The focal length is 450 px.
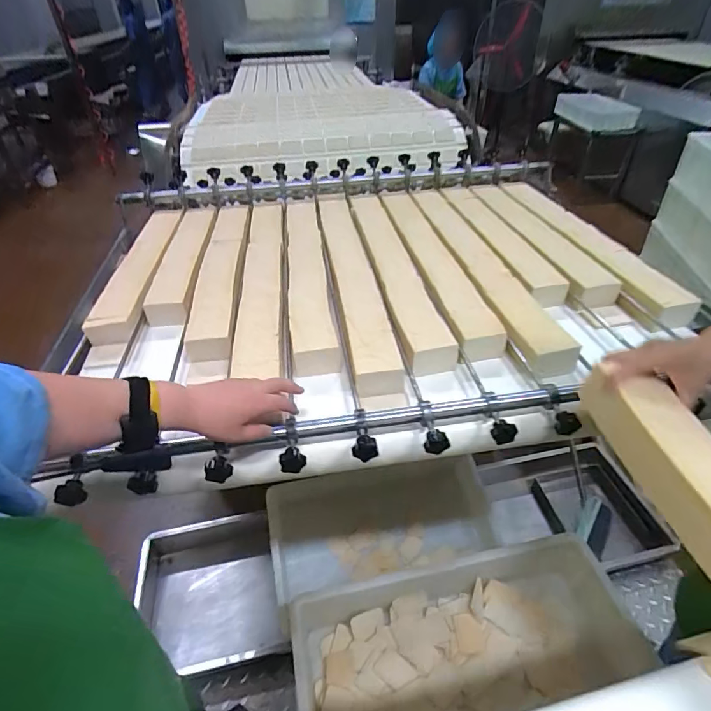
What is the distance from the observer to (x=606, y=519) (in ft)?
5.203

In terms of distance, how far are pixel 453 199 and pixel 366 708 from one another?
1238mm

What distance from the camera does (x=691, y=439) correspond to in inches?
19.13

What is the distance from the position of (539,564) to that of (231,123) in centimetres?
191.2

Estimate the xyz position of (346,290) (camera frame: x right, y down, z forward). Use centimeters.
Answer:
(-1.8, -13.8, 94.3)

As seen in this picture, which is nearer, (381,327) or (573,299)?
(381,327)

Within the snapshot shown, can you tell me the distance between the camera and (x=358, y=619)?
991 millimetres

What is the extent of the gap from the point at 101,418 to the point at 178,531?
1.175m

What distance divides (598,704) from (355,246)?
90.5 cm

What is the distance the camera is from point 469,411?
657 mm

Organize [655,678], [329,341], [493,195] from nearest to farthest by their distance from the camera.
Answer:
[655,678]
[329,341]
[493,195]

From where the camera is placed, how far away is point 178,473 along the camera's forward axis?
63.9cm

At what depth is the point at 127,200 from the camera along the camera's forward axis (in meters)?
1.215

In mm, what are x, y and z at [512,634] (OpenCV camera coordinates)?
(334, 595, 952)

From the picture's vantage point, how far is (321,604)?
1.012 meters

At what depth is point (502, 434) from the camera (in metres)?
0.617

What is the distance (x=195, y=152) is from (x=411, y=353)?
56.29 inches

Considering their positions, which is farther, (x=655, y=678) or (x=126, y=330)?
(x=126, y=330)

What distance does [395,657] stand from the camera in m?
0.930

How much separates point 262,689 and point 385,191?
1434 mm

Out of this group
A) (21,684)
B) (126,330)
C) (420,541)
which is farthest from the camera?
(420,541)

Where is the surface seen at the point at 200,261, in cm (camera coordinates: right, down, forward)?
(-35.6, -21.6, 102.8)

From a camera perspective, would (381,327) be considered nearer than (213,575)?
Yes
